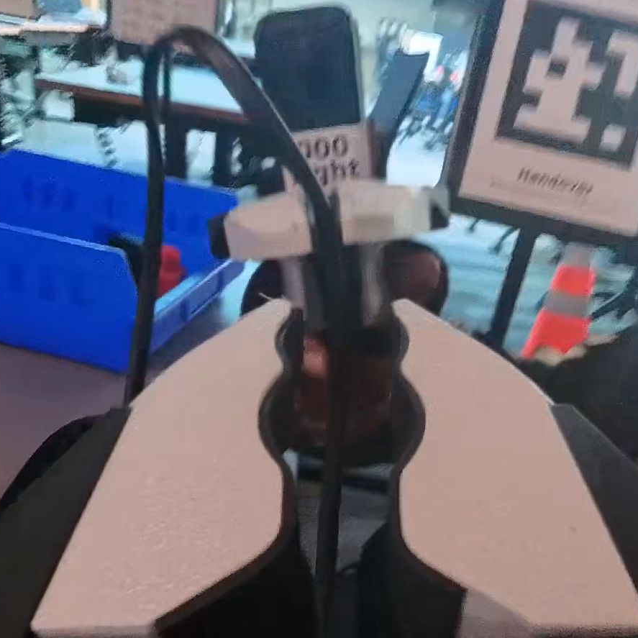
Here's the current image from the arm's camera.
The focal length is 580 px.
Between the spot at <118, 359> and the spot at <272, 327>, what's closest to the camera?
The spot at <272, 327>

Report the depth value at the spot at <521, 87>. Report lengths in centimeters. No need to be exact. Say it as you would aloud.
Sixty-one centimetres

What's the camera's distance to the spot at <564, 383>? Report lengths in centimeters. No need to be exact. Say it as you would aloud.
Forty-one centimetres

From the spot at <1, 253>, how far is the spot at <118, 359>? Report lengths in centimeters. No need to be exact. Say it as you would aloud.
Eleven centimetres

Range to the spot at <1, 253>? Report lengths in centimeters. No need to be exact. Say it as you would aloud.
Forty-two centimetres

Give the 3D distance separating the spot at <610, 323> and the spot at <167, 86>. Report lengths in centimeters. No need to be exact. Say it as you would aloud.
One hundred ninety-nine centimetres

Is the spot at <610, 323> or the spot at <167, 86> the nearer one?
The spot at <167, 86>

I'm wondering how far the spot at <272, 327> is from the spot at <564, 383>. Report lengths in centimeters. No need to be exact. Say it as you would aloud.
Thirty-five centimetres

